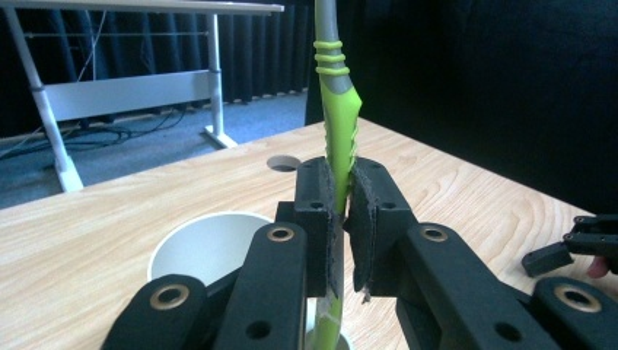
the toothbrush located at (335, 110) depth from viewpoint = 0.093 meters
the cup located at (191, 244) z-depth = 0.187 meters
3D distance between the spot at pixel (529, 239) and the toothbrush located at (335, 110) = 0.364 meters
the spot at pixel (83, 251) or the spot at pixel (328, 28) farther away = the spot at pixel (83, 251)
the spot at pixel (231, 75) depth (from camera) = 2.142 meters
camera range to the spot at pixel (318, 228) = 0.078 meters
